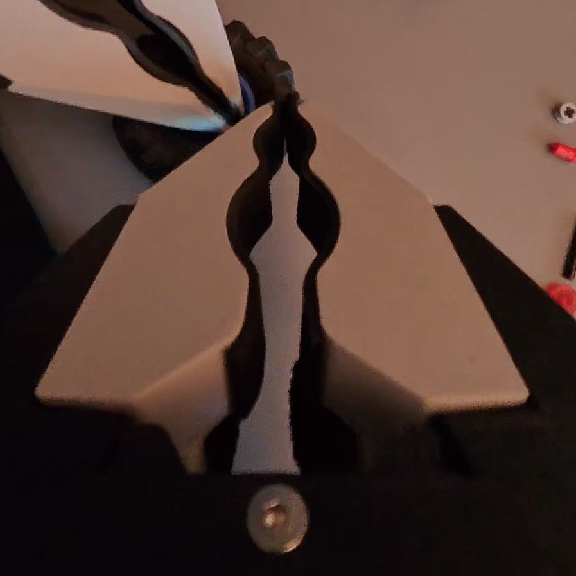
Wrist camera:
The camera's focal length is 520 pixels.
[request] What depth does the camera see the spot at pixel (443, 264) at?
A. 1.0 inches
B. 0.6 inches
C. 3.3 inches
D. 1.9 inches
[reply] C. 3.3 inches
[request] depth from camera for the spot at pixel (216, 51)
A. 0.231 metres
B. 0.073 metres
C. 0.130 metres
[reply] C. 0.130 metres
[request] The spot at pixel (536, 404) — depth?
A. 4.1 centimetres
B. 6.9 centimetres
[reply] B. 6.9 centimetres
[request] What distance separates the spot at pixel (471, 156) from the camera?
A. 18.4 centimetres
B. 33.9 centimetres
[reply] A. 18.4 centimetres
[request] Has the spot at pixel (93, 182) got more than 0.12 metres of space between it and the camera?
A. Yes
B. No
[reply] A. Yes
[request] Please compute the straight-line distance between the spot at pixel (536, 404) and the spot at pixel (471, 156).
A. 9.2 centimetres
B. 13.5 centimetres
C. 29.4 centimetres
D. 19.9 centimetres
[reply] B. 13.5 centimetres
